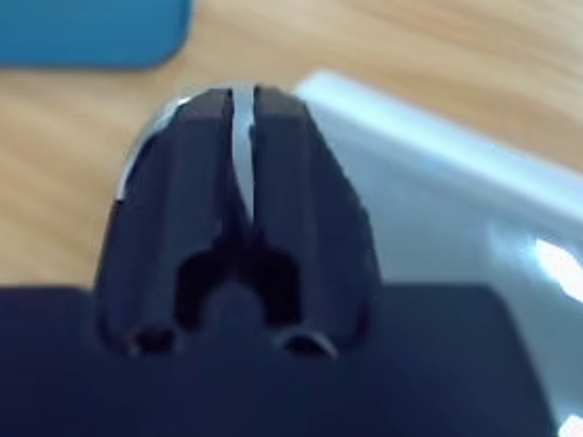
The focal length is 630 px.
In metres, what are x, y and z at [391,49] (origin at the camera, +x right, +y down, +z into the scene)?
(0.061, -0.103, 0.381)

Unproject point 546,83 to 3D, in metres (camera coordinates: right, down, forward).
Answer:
(0.150, -0.080, 0.377)

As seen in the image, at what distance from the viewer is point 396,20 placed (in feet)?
1.27

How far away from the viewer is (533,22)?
0.39m

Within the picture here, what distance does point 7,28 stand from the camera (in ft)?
1.23

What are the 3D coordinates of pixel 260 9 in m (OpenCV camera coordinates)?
(-0.019, -0.133, 0.388)

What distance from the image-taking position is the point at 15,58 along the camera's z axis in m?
0.37

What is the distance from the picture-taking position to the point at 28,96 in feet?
1.19

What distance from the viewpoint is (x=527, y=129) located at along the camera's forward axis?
0.37 metres

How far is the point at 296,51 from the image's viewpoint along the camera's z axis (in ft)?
1.24

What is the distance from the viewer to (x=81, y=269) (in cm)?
32.9

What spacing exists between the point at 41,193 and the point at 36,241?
28mm

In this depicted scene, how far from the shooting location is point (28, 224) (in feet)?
1.10
